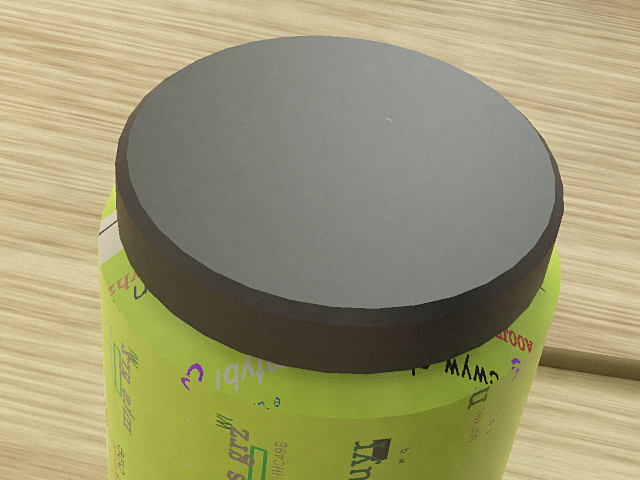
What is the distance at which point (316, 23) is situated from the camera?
0.46 m

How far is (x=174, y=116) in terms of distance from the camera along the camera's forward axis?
0.22 meters

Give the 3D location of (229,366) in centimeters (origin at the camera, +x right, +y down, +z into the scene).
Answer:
(-1.5, 2.1, 19.9)

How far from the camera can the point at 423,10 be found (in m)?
0.47

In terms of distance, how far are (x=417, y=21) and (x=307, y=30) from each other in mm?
44

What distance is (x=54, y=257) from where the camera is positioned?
1.158 feet

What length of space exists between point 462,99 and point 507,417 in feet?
0.20

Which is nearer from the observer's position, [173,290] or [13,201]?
[173,290]

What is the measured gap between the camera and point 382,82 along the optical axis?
23.3cm

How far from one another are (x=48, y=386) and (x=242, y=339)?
0.455ft

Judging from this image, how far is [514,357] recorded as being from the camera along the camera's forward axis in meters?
0.21

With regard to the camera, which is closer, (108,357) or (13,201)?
(108,357)

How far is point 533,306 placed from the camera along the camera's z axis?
0.21 metres

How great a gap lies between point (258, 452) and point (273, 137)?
55 millimetres

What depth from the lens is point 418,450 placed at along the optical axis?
0.21 metres

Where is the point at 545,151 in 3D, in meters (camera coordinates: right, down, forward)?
(0.041, -0.016, 0.221)

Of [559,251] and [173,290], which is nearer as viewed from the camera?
[173,290]
